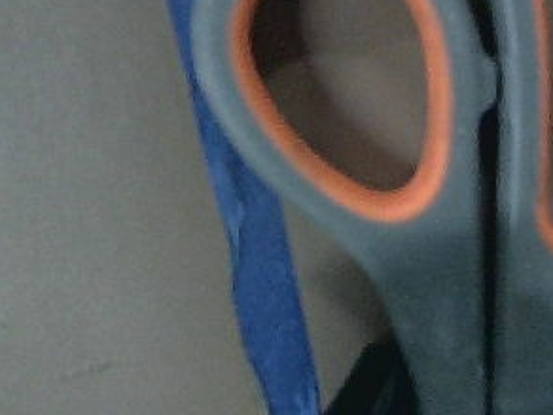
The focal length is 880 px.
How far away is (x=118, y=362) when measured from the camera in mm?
146

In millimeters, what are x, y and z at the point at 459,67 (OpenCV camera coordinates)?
(26, -20, 124)

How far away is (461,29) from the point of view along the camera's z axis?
0.12 metres

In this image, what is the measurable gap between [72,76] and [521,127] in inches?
2.69

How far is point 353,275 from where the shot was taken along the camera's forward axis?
0.469ft

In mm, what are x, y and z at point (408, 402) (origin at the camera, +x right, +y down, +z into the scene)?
(21, 31, 137)

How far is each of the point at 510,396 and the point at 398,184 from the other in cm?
3.8

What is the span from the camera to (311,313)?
0.14 meters

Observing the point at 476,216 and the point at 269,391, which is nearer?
the point at 476,216

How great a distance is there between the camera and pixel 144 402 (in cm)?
14.7

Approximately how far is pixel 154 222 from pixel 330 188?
1.18 inches

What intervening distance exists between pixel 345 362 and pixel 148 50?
5.9 cm

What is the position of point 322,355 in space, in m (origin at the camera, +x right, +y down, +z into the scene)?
(0.008, 0.024, 0.145)

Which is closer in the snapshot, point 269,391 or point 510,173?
point 510,173

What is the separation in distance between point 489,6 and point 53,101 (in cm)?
6.8

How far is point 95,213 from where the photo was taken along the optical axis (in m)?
0.14

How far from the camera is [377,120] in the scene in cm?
13.6

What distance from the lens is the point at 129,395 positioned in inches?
5.79

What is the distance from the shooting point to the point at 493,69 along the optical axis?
12.8 cm
